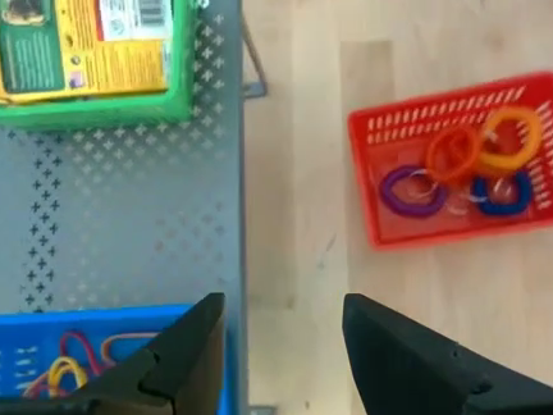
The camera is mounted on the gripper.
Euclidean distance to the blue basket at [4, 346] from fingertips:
20.5 centimetres
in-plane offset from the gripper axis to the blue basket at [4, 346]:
left 15.2 centimetres; down 8.8 centimetres
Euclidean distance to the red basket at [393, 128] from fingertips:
28.6 centimetres
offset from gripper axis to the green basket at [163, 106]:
left 5.9 centimetres; up 4.3 centimetres
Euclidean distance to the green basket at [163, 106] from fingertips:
16.8 centimetres
